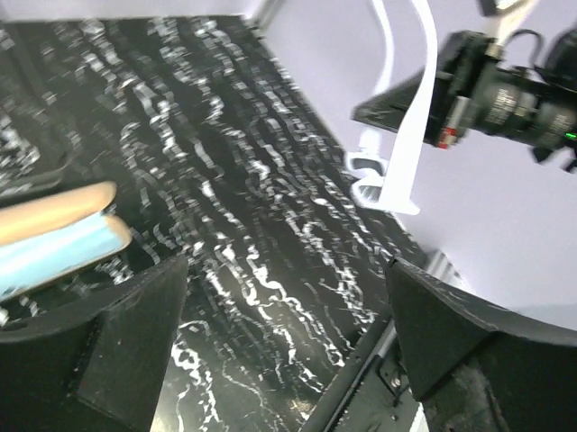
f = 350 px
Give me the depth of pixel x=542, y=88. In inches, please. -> Its depth is about 12 inches.
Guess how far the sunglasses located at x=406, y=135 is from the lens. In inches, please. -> That's 9 inches.
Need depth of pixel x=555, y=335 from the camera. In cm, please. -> About 7 centimeters.
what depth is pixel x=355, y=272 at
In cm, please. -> About 67 centimeters from the camera.
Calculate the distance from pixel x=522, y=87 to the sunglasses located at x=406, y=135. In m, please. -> I get 0.16 meters.
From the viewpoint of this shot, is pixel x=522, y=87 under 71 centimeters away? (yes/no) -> yes
